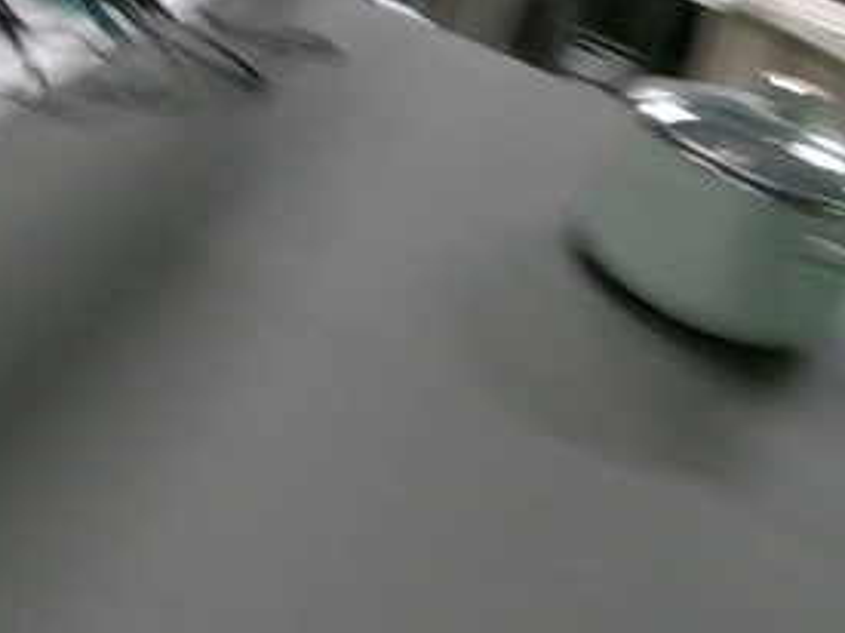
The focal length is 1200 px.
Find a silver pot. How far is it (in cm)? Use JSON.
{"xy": [735, 213], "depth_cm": 89.3}
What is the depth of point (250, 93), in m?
1.077
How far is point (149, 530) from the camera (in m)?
0.571
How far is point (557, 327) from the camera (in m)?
0.891
